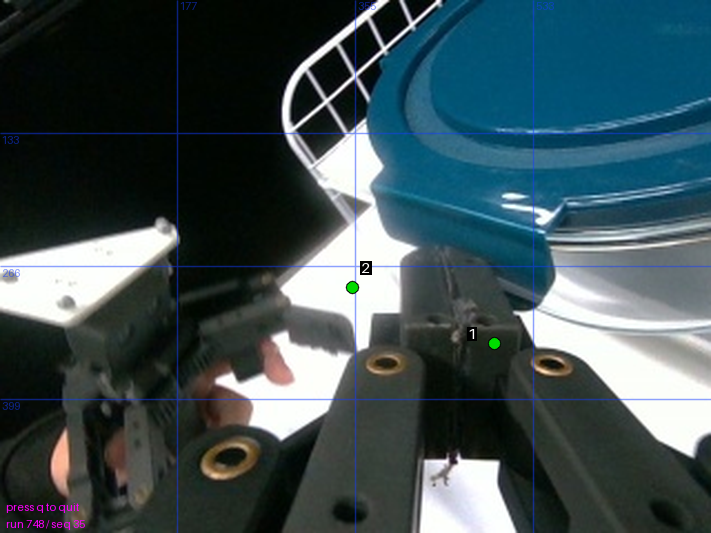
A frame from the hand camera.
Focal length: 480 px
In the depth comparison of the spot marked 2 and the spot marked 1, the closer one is the spot marked 1.
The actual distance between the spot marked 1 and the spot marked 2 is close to 44.9 centimetres.
